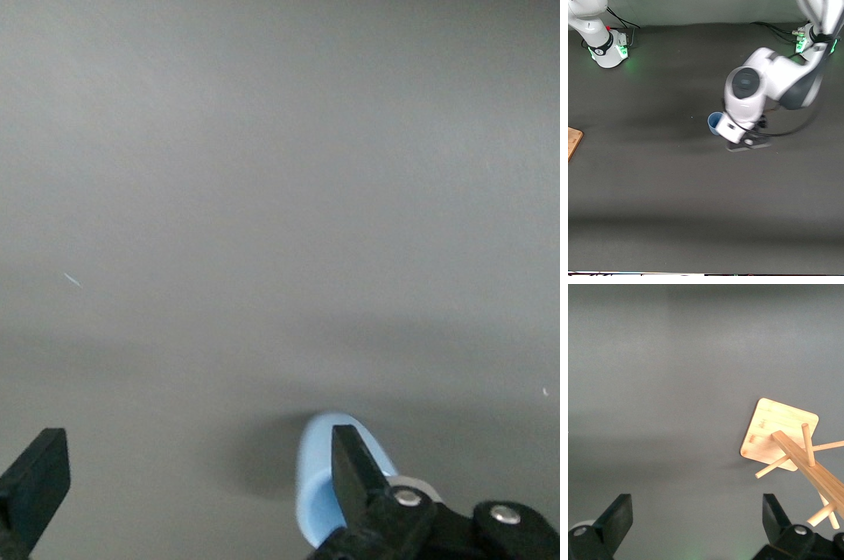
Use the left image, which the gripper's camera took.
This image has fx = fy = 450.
Compute the lateral displacement of the cup seen at (x=316, y=490) from the center of the fingertips. Tell me briefly. That's 7.5 cm right.
Along the approach vector, what's the offset from the TCP to the cup seen at (x=316, y=490)? Tell me briefly. About 16.4 cm.
Vertical offset of the cup seen at (x=316, y=490) w.r.t. gripper axis, gripper frame. Tell me briefly. Roughly 10.6 cm down.
